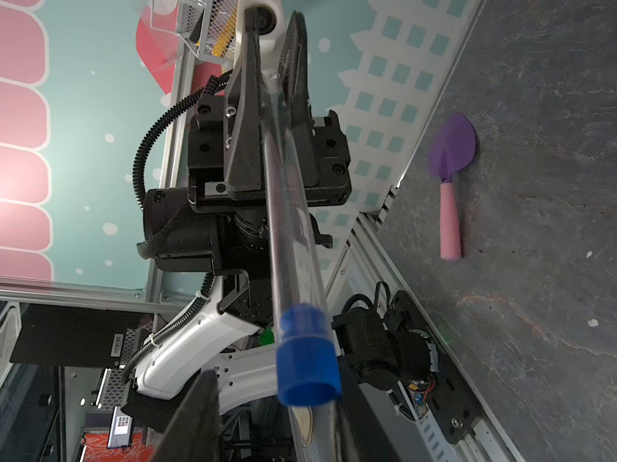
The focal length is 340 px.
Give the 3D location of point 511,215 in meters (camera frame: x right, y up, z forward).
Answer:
(0.266, 0.021, 0.481)

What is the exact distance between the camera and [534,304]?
0.444m

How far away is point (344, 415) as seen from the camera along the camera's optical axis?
0.080m

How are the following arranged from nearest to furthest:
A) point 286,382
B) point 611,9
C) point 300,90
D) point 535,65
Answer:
point 286,382
point 300,90
point 611,9
point 535,65

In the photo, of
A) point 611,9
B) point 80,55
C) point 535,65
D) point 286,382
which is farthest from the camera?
point 80,55

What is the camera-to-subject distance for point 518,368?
456 millimetres

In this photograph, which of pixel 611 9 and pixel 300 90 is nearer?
pixel 300 90

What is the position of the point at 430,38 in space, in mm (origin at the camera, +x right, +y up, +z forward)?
(209, 314, 590)

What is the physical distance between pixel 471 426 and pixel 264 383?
27.6 centimetres

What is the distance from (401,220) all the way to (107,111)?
600mm

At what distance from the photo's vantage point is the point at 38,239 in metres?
0.656

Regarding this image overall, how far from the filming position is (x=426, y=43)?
0.594 m

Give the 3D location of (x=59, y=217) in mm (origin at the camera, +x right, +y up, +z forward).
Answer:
(-516, 26, 640)

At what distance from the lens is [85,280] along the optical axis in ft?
2.359

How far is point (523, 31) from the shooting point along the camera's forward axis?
1.630 ft

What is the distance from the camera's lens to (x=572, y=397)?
0.399 meters

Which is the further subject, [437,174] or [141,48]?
[437,174]

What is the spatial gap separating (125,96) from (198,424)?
2.043 feet

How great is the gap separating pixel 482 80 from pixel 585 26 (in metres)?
0.148

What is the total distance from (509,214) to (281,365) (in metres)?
0.490

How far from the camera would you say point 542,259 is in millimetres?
439

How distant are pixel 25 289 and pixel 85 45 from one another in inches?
20.77
